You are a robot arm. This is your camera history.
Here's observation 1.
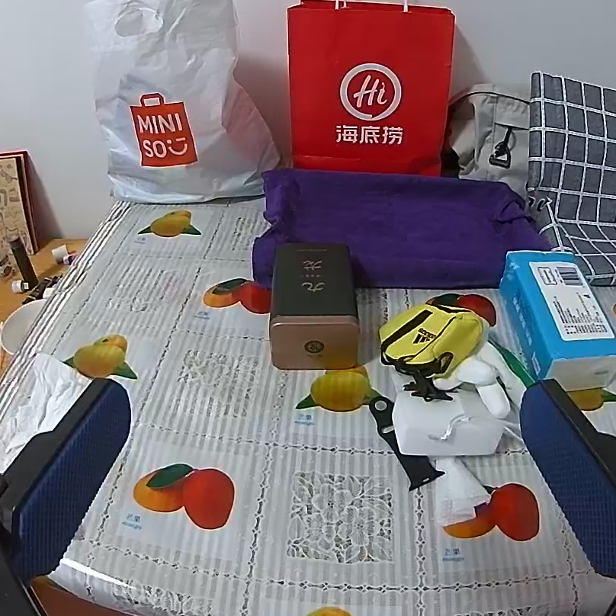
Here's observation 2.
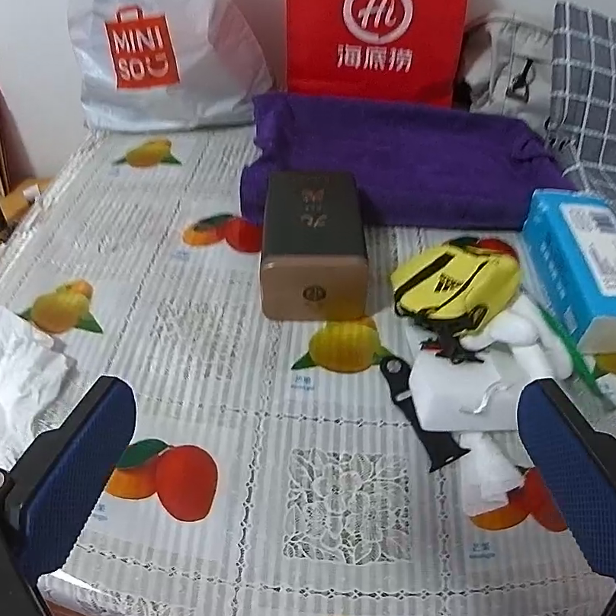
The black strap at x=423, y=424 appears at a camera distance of 11.1 inches.
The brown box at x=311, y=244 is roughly 3.1 inches across.
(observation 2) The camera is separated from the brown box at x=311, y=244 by 13.7 inches.
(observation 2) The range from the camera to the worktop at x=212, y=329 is 14.2 inches.
